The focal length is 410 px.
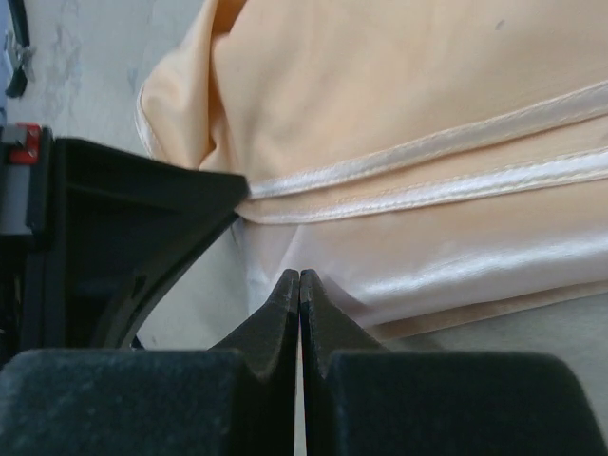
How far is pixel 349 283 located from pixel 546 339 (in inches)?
2.44

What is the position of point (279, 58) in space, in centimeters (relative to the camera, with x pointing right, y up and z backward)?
(-0.9, 6.4, -15.7)

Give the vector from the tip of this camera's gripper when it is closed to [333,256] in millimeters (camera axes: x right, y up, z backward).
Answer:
(13, 7, -2)

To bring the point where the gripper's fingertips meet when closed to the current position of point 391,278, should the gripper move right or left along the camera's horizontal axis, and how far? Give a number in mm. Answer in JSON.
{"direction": "right", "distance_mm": 30}

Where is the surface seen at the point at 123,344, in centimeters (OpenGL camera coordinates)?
(-6.2, -4.0, -14.1)

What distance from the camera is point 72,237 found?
0.14 meters

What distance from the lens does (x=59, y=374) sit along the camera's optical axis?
0.107ft

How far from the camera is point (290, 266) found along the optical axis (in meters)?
0.17

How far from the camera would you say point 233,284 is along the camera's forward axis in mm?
224

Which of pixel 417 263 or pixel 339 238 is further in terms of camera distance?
pixel 339 238

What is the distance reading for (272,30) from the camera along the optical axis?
156 mm

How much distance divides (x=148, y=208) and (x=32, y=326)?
61 millimetres

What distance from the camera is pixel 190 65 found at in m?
0.18

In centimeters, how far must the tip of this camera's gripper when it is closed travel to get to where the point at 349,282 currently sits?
1.8

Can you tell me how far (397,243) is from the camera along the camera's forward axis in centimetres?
13.3

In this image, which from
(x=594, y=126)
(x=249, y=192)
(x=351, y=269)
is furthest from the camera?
(x=249, y=192)

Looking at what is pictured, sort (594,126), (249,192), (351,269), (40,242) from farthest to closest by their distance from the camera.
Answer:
1. (249,192)
2. (351,269)
3. (40,242)
4. (594,126)

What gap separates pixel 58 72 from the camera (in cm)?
38.5

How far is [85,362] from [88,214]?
0.13 meters

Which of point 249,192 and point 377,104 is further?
point 249,192

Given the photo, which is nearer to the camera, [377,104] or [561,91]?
[561,91]

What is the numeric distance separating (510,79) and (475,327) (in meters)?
0.08

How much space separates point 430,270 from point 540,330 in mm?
36

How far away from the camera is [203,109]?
18.5 centimetres

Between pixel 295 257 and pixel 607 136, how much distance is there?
0.11 metres

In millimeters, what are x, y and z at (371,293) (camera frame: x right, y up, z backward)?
(22, -21, -136)

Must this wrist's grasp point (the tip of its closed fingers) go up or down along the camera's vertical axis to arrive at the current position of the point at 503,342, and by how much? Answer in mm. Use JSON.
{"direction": "down", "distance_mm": 18}
